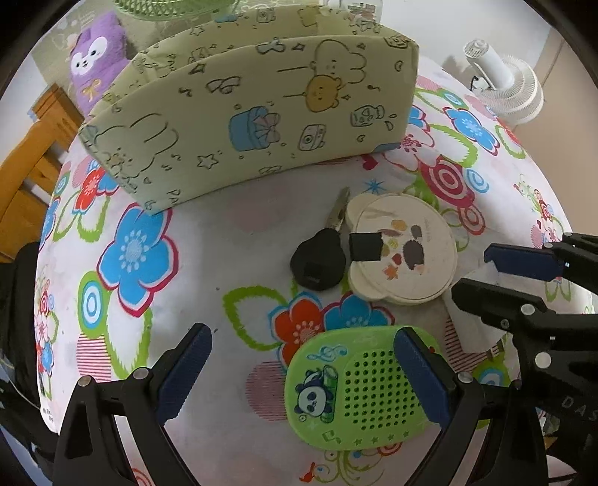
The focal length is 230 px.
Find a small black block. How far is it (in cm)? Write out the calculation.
Pixel: (366, 246)
Edge pixels: (365, 232), (367, 261)
Apparent size = √((367 − 365)² + (261 − 232)²) = 29 px
Real size ≈ 1.7 cm
Depth = focal length × real size / apparent size = 230 × 1.7 / 29 = 13.5 cm
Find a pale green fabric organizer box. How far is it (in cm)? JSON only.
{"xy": [254, 119], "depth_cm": 10.3}
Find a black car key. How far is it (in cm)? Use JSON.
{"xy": [317, 262], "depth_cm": 13.3}
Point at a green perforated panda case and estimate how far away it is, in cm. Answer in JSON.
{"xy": [358, 388], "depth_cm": 10.6}
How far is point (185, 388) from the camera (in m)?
0.076
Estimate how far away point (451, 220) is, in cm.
14.3
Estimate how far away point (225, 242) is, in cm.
14.1
